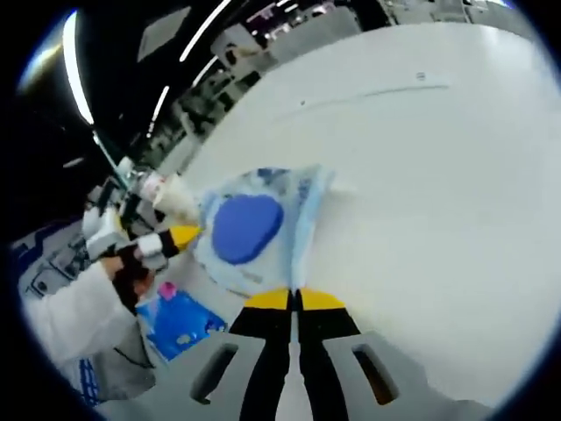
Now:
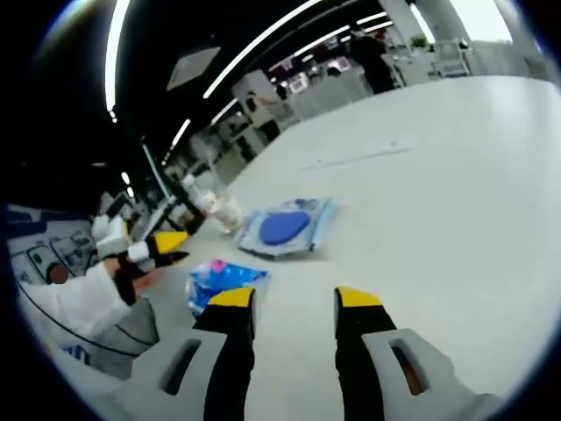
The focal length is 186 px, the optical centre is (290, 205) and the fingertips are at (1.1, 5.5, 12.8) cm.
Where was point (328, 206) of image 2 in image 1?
[312, 189]
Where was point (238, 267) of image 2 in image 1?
[189, 297]
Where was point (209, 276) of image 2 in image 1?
[158, 311]
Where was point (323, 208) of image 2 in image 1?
[303, 193]
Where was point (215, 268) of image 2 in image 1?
[164, 297]
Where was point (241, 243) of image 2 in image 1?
[196, 251]
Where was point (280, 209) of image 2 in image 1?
[239, 187]
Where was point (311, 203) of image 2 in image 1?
[281, 177]
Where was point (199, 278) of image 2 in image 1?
[147, 314]
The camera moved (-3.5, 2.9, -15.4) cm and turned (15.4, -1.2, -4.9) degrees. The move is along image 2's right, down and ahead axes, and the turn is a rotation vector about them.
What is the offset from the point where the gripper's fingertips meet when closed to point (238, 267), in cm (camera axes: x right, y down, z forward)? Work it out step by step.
Same point in image 1: (189, 297)
Lens distortion: too large to triangulate
Estimated depth ~ 28.8 cm
Right of the camera ~ -8.6 cm
Down from the camera ~ 10.2 cm
From the fingertips = (right, down, depth) - fingertips = (-8.6, 10.2, 28.8) - (1.1, 5.5, 12.8) = (-9.7, 4.7, 16.0) cm
Between the fingers? no
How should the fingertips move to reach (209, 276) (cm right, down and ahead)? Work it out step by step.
Same point in image 1: (158, 311)
Lens distortion: too large to triangulate
Estimated depth ~ 27.2 cm
Right of the camera ~ -13.6 cm
Down from the camera ~ 11.9 cm
From the fingertips = (right, down, depth) - fingertips = (-13.6, 11.9, 27.2) - (1.1, 5.5, 12.8) = (-14.7, 6.4, 14.4) cm
Between the fingers? no
